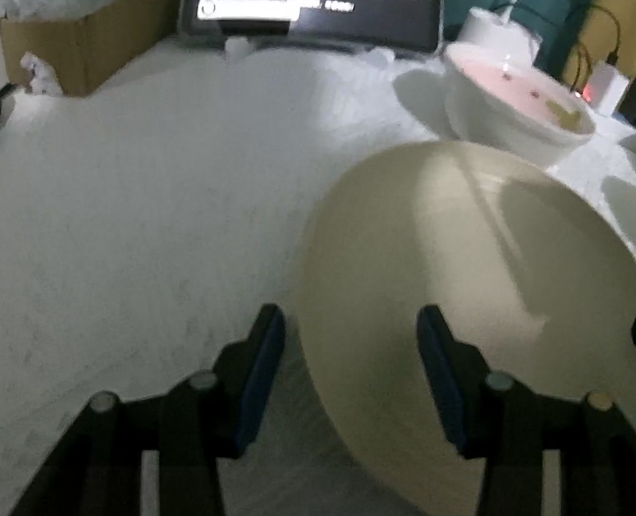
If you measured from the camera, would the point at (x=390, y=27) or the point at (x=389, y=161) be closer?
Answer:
point at (x=389, y=161)
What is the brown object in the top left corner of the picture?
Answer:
A cardboard box
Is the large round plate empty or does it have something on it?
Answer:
It looks empty
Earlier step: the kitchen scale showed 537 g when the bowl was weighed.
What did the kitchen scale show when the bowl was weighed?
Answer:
The kitchen scale showed 537 g.
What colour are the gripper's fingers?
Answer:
Black
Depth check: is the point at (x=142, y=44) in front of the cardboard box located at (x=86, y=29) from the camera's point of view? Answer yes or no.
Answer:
no
